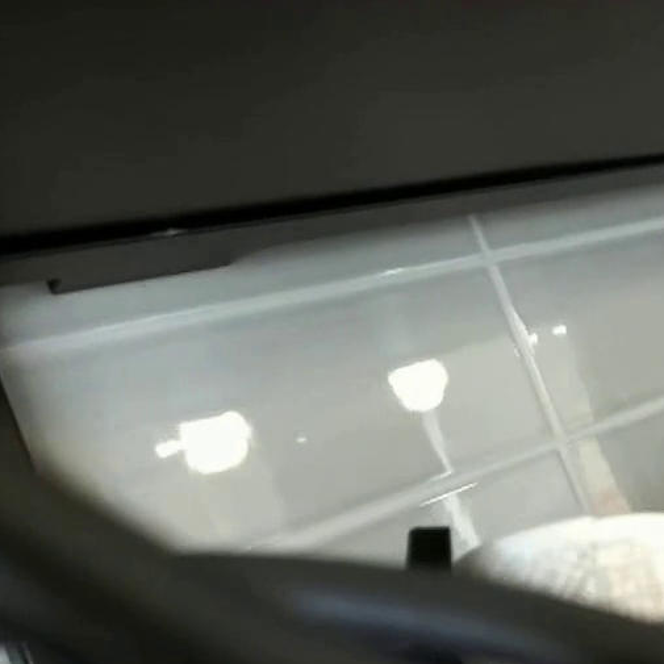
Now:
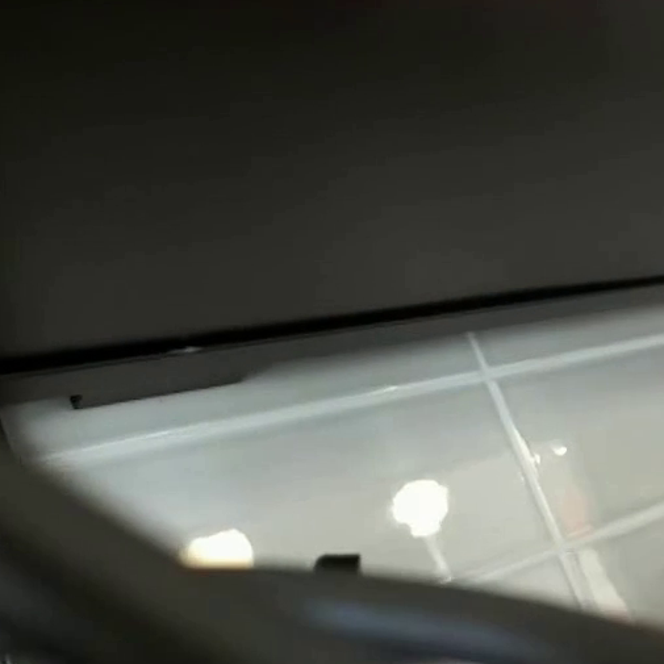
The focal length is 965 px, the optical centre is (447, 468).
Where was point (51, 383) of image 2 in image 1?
[26, 267]
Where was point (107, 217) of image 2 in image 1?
[75, 89]
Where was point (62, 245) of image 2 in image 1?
[28, 119]
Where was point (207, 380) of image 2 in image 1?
[194, 264]
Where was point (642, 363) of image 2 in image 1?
[651, 246]
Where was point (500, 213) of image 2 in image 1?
[506, 85]
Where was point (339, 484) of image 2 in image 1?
[334, 374]
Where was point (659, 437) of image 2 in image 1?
out of view
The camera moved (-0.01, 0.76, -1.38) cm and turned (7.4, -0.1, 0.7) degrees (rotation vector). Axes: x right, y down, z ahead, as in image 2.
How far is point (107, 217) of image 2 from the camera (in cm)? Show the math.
Same point in image 1: (75, 89)
Lens distortion: small
With the camera's turn undone = (75, 89) rotated by (-7.4, 0.1, -0.7) degrees = (88, 231)
Parallax in x = 88 - 107 = -19 px
Pixels from centre = 88 - 447 = -359 px
Depth = (focal length × move right - pixels from centre × move ahead) / parallax = (965 × (-0.01) - (-359) × (-1.38)) / (-19) = (-9.65 - 495.42) / (-19) = -505.07 / (-19) = 26.6 cm
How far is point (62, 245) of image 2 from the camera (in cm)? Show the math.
Same point in image 1: (28, 119)
Lens distortion: small
With the camera's turn undone = (28, 119) rotated by (-7.4, 0.1, -0.7) degrees = (42, 259)
Parallax in x = 42 - 62 = -20 px
Pixels from centre = 42 - 447 = -405 px
Depth = (focal length × move right - pixels from centre × move ahead) / parallax = (965 × (-0.01) - (-405) × (-1.38)) / (-20) = (-9.65 - 558.9) / (-20) = -568.55 / (-20) = 28.4 cm
